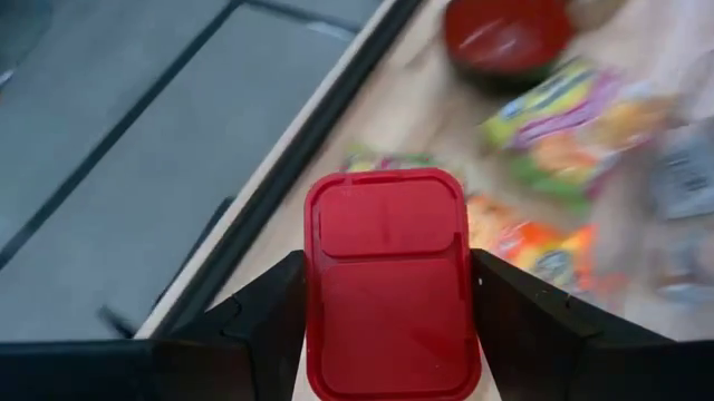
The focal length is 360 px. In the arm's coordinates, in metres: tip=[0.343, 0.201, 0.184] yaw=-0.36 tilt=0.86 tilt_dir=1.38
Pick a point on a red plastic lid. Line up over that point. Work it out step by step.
Red plastic lid: pixel (391, 284)
Going straight down, the gripper lands at: (392, 266)
Offset right in the image ≈ 0.000 m
Offset up in the image ≈ -0.009 m
Image right, in the arm's axes = (cos(yaw), sin(yaw)) = (cos(-0.36), sin(-0.36)) = (0.936, -0.352)
Image up, in the arm's axes = (-sin(yaw), cos(yaw)) = (0.352, 0.936)
Move = offset right × image right + offset up × image up = 0.000 × (0.936, -0.352) + (-0.009) × (0.352, 0.936) = (-0.003, -0.008) m
Target = tip + move = (0.343, 0.201) + (-0.003, -0.008) = (0.340, 0.193) m
Length of the move = √((-0.003)² + (-0.008)²) = 0.009 m
Lined up to begin with (within 0.02 m)? 0.009 < 0.02, so yes
